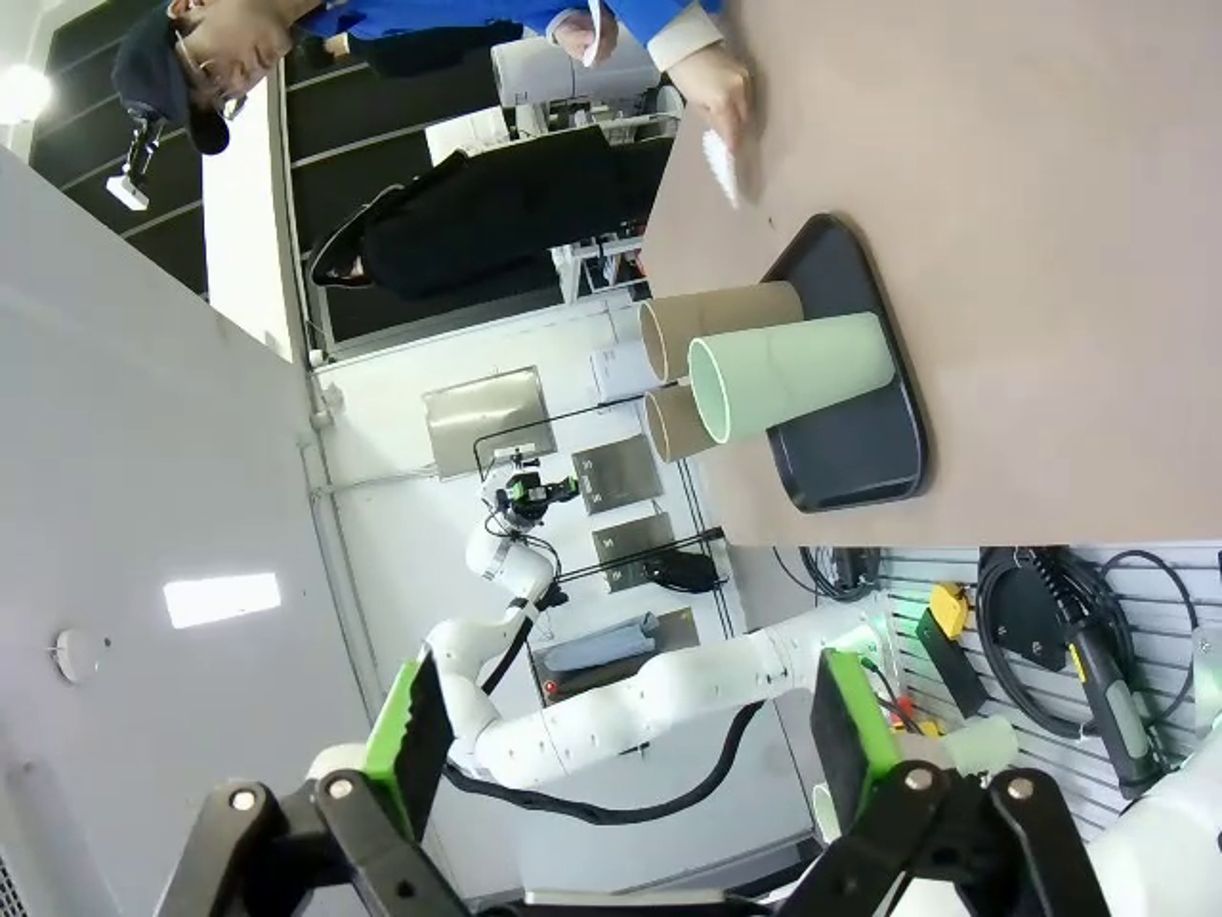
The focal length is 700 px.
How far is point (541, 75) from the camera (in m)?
2.815
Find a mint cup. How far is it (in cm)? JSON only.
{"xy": [760, 377], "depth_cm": 51.0}
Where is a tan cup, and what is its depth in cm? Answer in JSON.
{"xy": [676, 319], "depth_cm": 65.4}
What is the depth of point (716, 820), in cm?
404.4
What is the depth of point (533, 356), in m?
4.498
